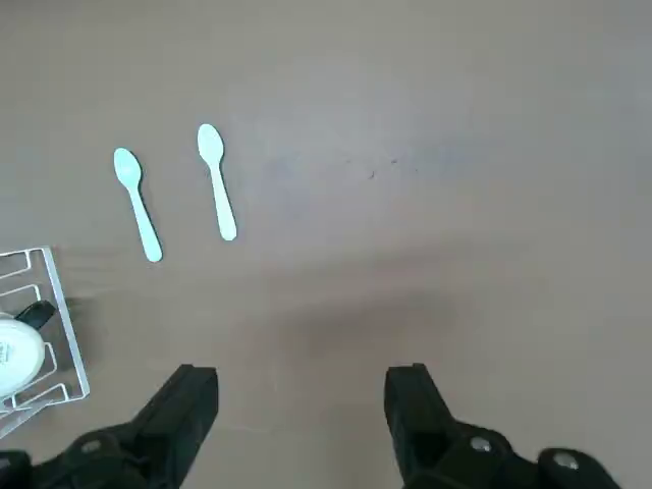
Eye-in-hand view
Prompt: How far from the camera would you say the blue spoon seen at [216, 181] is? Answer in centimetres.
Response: 53.8 cm

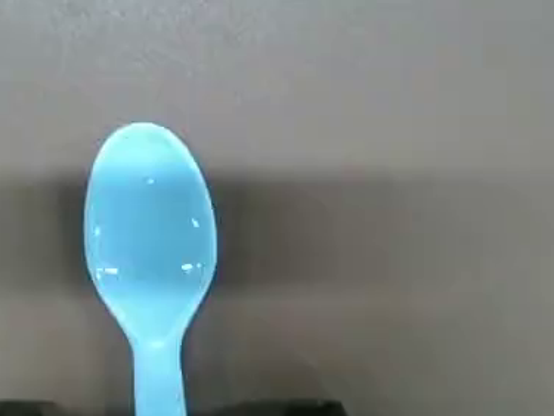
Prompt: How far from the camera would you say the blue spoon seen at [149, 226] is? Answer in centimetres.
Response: 13.4 cm

